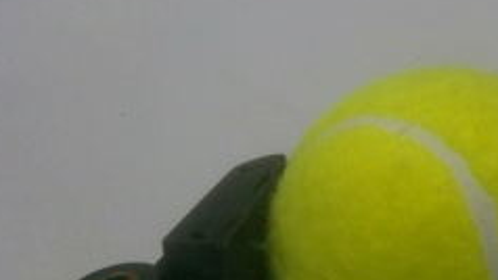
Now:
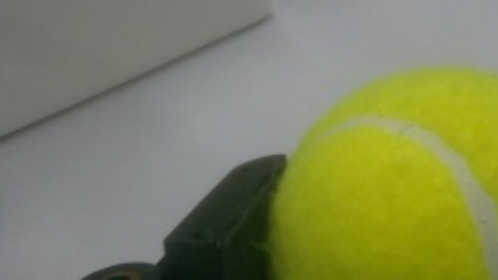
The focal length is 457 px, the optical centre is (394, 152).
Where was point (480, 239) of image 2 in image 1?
moved
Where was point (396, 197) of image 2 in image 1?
moved
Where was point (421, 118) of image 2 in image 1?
moved
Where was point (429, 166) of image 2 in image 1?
moved
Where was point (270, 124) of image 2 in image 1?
[41, 26]
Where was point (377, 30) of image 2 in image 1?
out of view
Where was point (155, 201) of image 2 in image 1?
out of view
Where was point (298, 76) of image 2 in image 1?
out of view
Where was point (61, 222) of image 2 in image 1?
out of view
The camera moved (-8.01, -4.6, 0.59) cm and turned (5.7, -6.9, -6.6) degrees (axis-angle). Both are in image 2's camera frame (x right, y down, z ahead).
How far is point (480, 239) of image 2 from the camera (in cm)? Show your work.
Match in image 1: it moved, so can't triangulate
Depth by eye ~ 6.7 cm
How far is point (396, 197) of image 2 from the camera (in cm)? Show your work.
Match in image 1: it moved, so can't triangulate
Depth by eye ~ 6.8 cm
